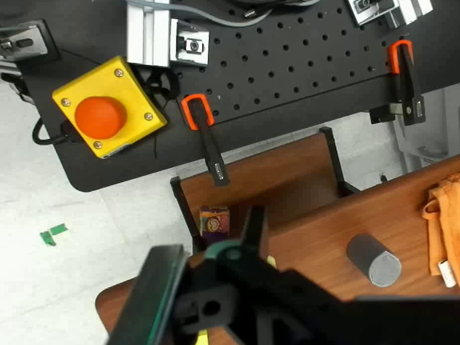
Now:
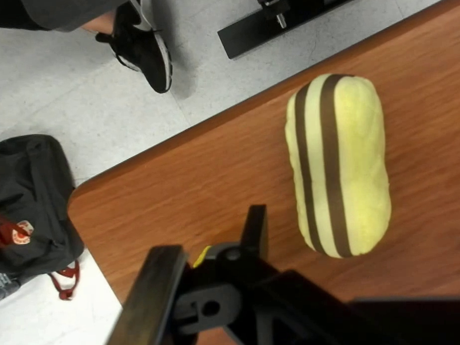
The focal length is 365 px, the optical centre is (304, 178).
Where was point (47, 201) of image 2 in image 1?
out of view
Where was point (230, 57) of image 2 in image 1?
hidden
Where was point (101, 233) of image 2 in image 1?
hidden
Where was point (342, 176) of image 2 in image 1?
hidden
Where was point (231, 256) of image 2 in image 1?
on the gripper
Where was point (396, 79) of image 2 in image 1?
[285, 248]
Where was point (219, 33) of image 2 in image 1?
hidden
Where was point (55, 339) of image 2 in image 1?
out of view
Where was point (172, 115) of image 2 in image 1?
hidden
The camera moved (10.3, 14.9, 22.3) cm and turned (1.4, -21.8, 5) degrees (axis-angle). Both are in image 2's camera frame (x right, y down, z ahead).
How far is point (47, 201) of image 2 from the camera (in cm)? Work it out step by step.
In image 1: out of view, so can't triangulate
Depth ≈ 93.5 cm
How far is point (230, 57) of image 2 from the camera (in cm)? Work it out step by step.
In image 1: hidden, so can't triangulate
Depth ≈ 86.8 cm
